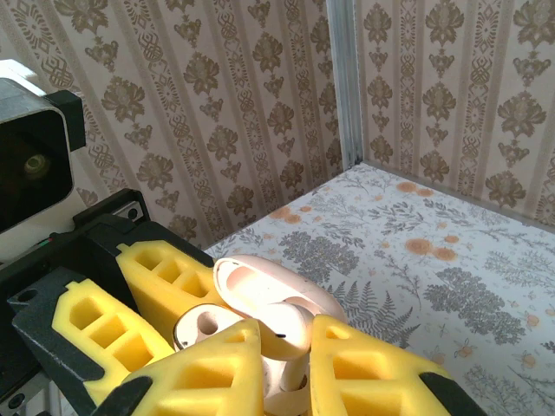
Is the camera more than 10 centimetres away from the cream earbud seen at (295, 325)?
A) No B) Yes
A
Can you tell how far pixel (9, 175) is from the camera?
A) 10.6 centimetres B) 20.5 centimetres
A
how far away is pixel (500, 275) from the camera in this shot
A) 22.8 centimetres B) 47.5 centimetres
B
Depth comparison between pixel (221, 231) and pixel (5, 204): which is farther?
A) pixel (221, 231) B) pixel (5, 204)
A
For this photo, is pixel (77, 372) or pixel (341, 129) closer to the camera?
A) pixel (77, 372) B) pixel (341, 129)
A
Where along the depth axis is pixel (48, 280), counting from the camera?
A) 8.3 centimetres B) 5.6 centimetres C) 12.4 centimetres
C
